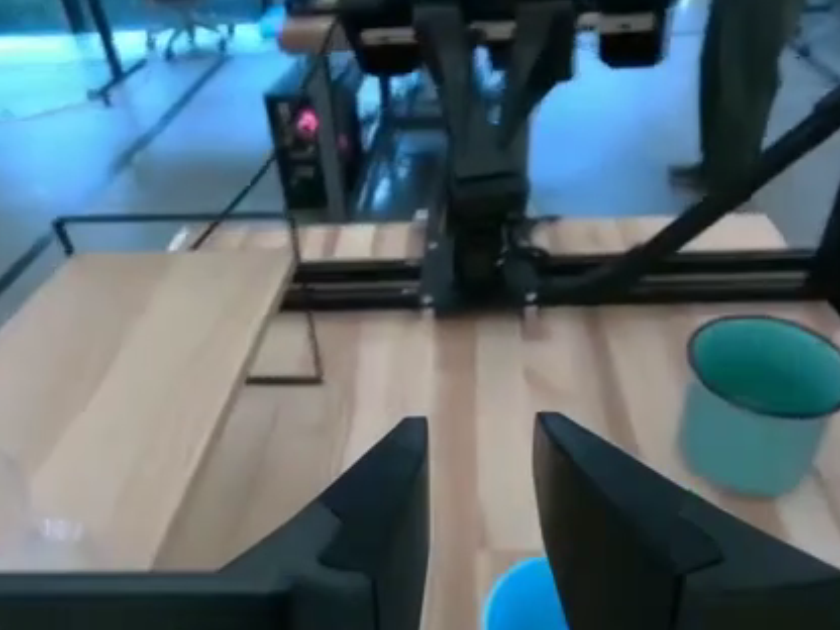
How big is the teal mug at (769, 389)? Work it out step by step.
True size ≈ 13.4 cm
Edge pixels: (759, 496), (776, 319)
Size in the image = sqrt((776 - 759)^2 + (496 - 319)^2) = 178 px
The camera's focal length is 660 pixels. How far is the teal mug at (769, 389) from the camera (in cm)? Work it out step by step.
Depth = focal length * true size / size in the image = 660 * 13.4 / 178 = 49.7 cm
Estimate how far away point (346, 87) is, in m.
2.323
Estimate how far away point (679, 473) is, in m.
0.513
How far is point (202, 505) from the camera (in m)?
0.517
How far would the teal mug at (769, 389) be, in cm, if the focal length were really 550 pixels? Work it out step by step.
Depth = focal length * true size / size in the image = 550 * 13.4 / 178 = 41.4 cm
